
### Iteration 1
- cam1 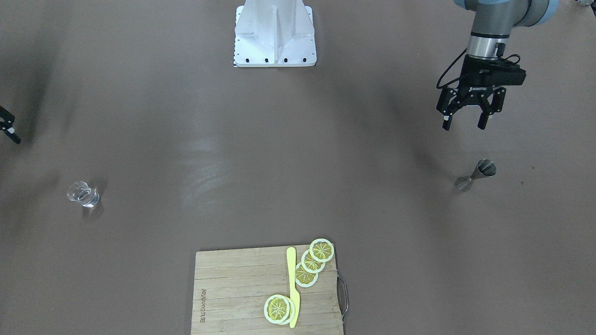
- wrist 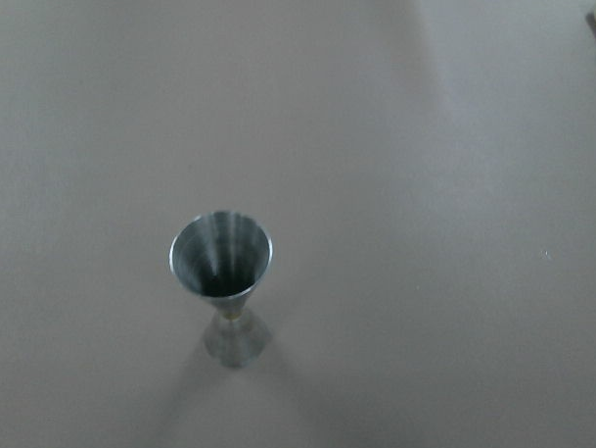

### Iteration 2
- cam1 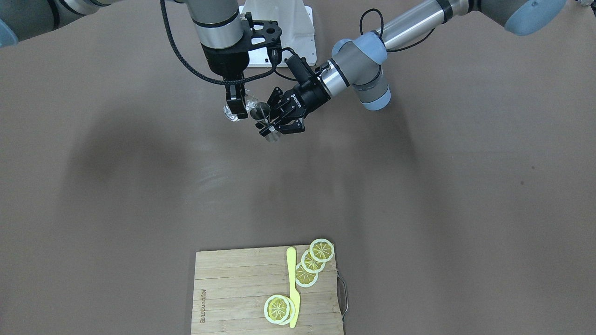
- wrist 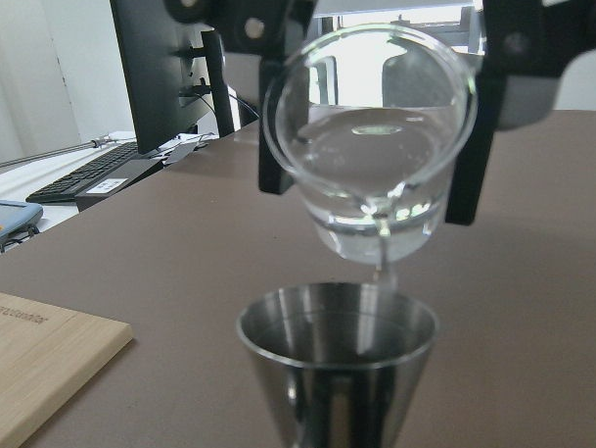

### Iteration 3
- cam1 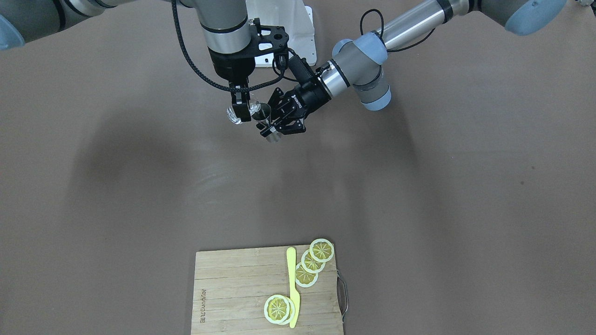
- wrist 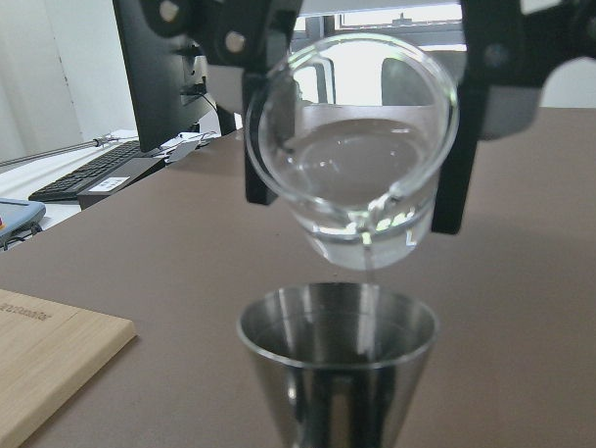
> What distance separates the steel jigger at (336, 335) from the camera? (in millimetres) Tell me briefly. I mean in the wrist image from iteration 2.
132 mm or so.
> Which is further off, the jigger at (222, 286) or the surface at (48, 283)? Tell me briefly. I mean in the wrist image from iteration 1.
The surface at (48, 283) is the more distant one.
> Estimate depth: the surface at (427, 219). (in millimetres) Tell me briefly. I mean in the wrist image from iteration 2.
146 mm, roughly.
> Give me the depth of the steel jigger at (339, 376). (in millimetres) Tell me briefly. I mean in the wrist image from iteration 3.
Its depth is about 95 mm.
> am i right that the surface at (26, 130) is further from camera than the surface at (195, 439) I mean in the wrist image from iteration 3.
yes
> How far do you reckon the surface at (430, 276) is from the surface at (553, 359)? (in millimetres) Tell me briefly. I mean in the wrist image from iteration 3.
Somewhere around 147 mm.
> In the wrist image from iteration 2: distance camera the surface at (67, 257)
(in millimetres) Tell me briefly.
The depth is 589 mm.
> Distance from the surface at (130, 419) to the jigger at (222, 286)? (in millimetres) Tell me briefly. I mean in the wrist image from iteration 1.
~108 mm
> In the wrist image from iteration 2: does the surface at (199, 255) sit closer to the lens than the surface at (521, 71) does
no
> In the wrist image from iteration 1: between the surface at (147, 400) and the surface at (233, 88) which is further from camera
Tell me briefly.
The surface at (233, 88).
